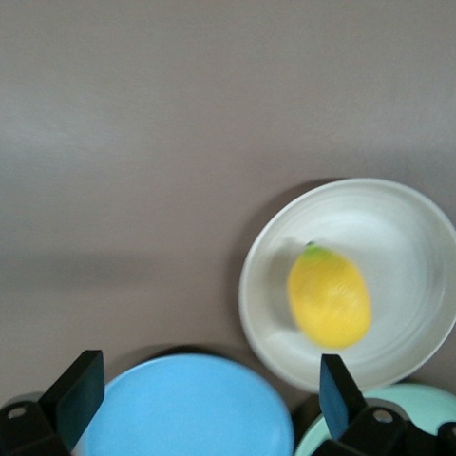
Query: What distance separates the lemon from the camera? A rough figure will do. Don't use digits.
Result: Two hundred eighty-one millimetres.
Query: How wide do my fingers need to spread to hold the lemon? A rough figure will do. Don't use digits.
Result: Seventy-one millimetres.
